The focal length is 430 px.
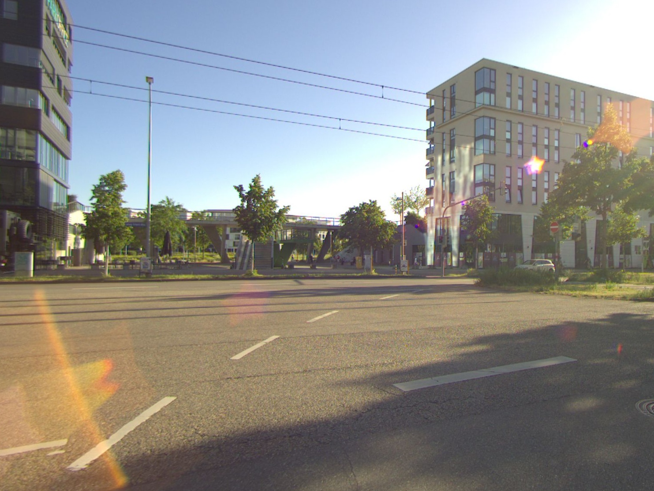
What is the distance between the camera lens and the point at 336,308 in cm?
1012

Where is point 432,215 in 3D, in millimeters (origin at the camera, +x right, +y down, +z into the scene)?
(15490, -4233, 62409)

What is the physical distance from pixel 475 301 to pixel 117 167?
22.8 meters

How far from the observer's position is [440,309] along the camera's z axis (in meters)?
10.0

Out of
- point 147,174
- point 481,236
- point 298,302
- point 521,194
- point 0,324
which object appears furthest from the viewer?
point 521,194

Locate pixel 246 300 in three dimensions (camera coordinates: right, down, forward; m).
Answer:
(-2.04, 1.36, 11.42)

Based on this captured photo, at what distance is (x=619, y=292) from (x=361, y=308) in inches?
376

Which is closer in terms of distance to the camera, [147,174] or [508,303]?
[508,303]

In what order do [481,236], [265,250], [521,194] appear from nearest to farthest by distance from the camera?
[481,236] → [265,250] → [521,194]

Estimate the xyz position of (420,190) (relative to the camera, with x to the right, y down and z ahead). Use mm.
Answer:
(16560, -9367, 75761)

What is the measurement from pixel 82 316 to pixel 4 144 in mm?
35534

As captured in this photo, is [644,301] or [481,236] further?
[481,236]

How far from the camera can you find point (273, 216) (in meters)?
29.3

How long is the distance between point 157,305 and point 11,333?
3.38 m

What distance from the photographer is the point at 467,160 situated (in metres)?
54.9

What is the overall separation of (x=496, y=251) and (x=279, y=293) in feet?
151

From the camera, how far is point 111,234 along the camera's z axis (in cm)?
2632

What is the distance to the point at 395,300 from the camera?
37.7ft

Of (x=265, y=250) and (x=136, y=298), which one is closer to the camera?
(x=136, y=298)

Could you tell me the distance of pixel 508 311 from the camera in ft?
32.2

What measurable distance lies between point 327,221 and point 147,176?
4670 cm

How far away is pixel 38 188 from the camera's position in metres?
37.6

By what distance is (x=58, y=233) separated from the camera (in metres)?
45.7
